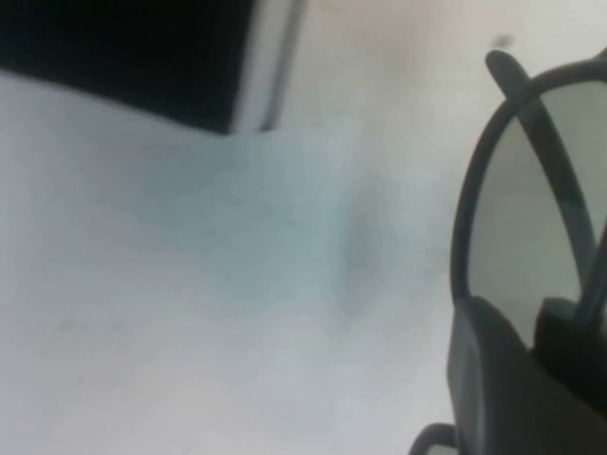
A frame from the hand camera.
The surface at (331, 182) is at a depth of 0.185 metres.
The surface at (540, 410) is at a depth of 0.075 metres.
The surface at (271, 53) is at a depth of 0.182 metres.
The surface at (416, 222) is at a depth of 0.181 metres.
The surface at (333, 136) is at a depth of 0.182 metres.
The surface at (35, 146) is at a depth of 0.212 metres.
